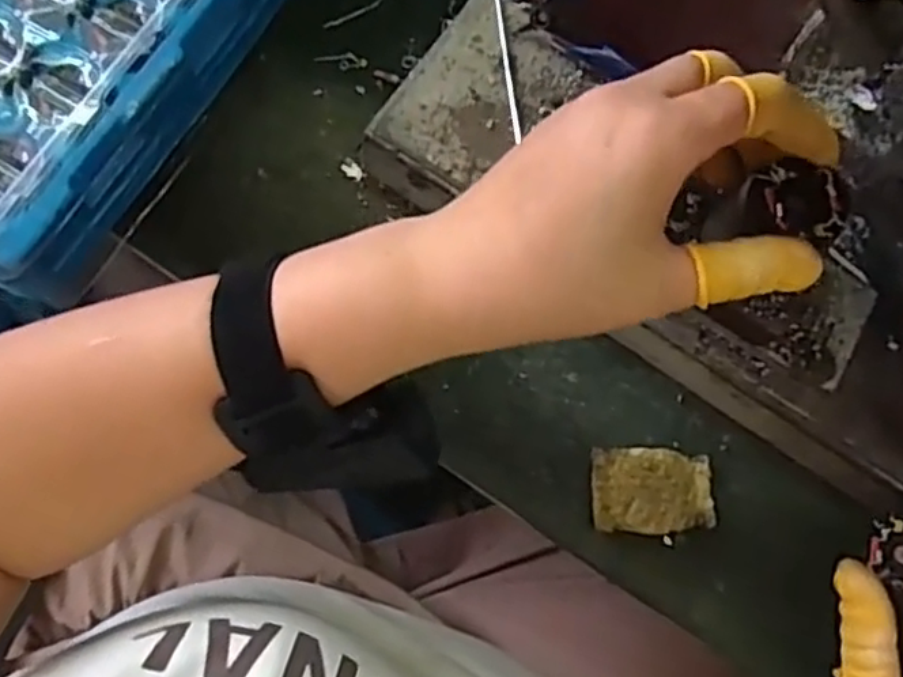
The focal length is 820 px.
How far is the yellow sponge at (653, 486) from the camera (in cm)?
35.8
